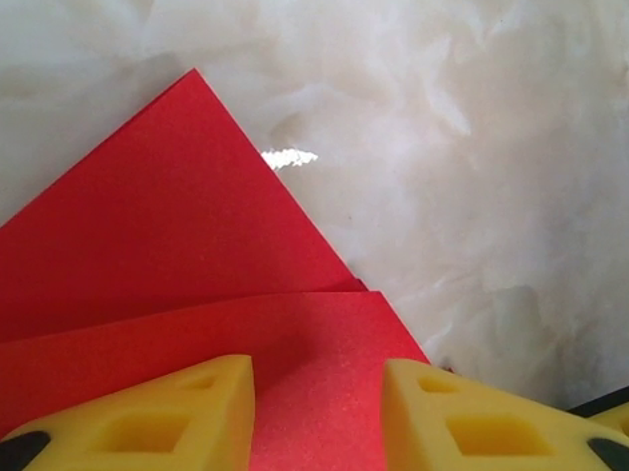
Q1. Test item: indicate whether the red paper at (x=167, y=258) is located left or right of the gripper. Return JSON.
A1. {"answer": "left"}

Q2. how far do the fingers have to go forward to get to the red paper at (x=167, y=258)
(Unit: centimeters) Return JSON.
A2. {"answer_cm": 0.5}

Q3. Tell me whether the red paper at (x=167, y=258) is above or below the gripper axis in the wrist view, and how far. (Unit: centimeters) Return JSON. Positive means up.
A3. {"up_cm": 2.3}

